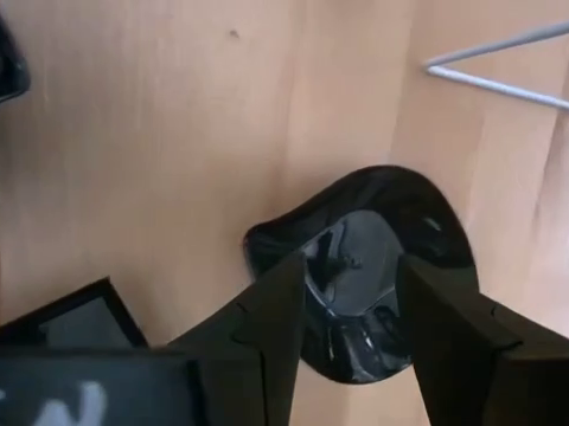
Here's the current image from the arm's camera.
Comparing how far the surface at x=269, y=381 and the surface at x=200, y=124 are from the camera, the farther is the surface at x=200, y=124.
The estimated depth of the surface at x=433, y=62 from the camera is 16.1 centimeters.
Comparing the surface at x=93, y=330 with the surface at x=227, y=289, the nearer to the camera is the surface at x=93, y=330.
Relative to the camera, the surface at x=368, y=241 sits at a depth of 14.7 centimeters.
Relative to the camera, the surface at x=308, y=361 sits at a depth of 15.8 centimeters.
